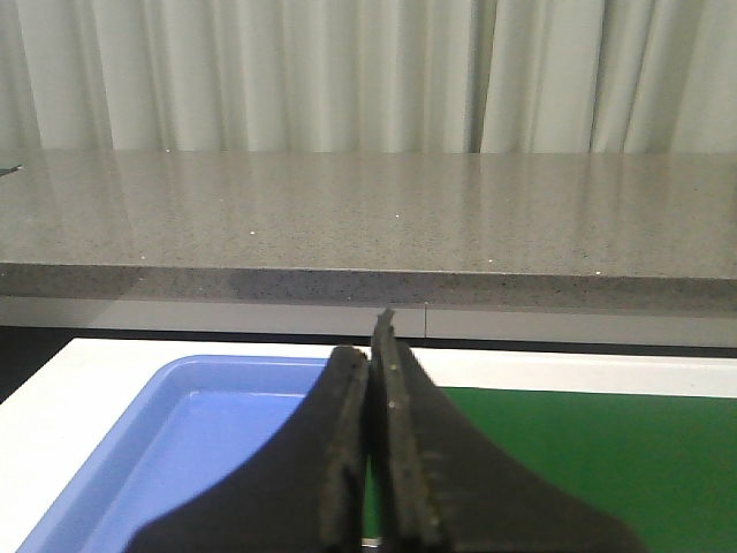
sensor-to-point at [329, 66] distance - 1086 mm.
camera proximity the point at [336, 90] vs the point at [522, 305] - The point at [522, 305].
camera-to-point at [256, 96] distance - 1117 mm.
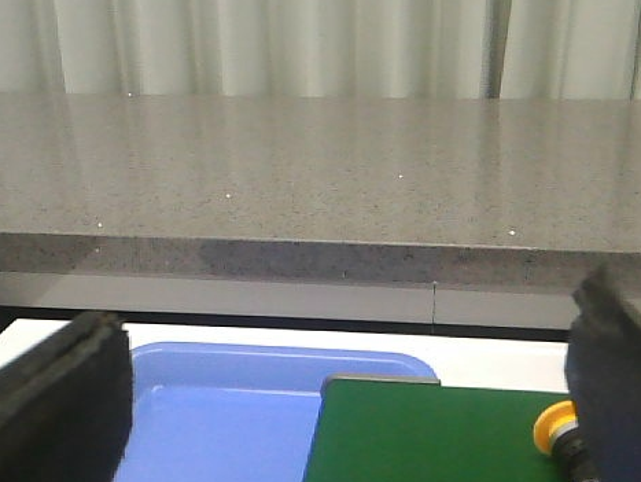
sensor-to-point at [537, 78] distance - 1106 mm.
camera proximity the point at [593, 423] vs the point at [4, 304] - The point at [593, 423].
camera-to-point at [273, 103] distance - 1126 mm.
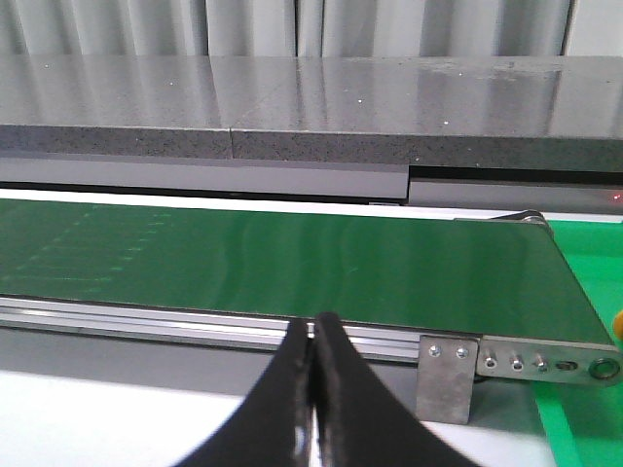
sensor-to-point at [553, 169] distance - 537 mm.
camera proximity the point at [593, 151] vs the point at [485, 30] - The point at [593, 151].
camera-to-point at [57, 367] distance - 364 mm.
